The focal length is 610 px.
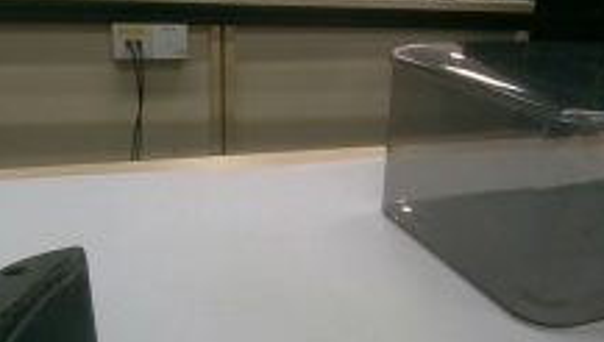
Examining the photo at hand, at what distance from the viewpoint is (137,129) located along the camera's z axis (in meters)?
1.502

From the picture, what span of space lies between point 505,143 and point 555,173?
0.031 m

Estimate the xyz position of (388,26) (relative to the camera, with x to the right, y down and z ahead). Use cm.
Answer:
(22.4, -36.9, 159.6)

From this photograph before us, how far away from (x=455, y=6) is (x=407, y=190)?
1.327 metres

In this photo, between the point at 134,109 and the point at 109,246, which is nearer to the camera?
the point at 109,246

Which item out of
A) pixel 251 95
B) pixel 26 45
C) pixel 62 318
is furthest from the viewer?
pixel 251 95

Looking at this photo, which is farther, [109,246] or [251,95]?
[251,95]

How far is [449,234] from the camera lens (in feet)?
1.063

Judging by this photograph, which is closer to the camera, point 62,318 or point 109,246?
point 62,318

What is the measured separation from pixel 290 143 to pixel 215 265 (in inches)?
54.72

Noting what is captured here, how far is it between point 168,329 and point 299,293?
0.067 metres

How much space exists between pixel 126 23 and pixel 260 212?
1127mm

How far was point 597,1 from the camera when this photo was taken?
143.2 centimetres

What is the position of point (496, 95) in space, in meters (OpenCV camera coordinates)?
(0.089, -0.034, 0.277)

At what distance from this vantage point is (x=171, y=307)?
280 millimetres

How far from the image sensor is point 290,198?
1.353 ft

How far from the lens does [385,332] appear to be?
26.5 centimetres

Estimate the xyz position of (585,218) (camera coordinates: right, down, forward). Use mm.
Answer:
(121, 20, 252)

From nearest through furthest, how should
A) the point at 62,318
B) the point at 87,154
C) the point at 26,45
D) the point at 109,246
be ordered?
the point at 62,318
the point at 109,246
the point at 26,45
the point at 87,154

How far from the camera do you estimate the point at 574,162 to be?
24.6 centimetres

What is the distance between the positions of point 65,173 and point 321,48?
120.2 centimetres

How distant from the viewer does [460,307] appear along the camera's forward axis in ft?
0.944

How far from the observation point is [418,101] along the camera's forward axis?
339 mm
